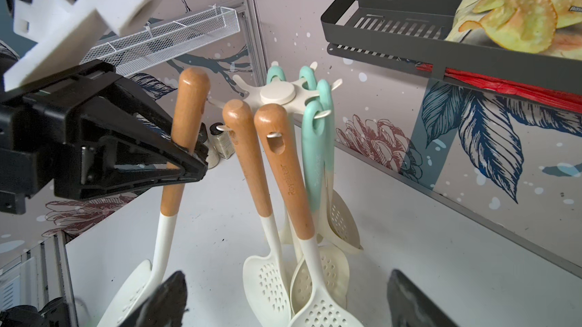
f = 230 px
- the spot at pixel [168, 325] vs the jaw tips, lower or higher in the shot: Lower.
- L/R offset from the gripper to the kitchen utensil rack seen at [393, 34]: Right: 0.144 meters.
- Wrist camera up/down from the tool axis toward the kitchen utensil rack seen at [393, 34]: Up.
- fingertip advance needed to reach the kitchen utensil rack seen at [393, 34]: 0.280 meters.
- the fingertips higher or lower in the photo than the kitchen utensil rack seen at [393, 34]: Lower.
